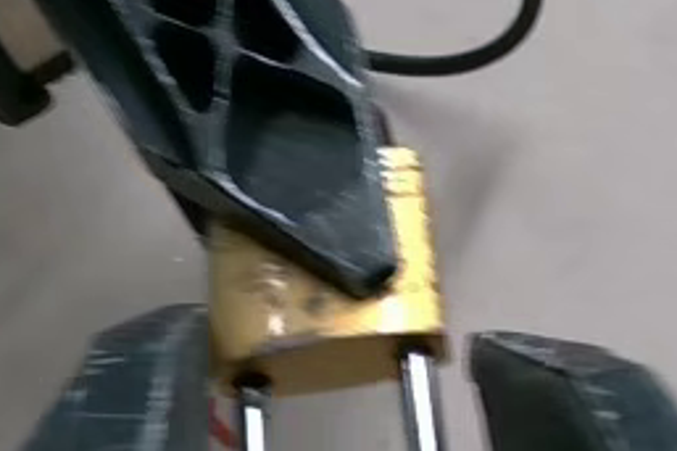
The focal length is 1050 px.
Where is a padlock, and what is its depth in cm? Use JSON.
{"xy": [288, 333], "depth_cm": 10.5}
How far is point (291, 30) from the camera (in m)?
0.113
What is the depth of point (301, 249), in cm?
10.5
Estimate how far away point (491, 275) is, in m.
0.248
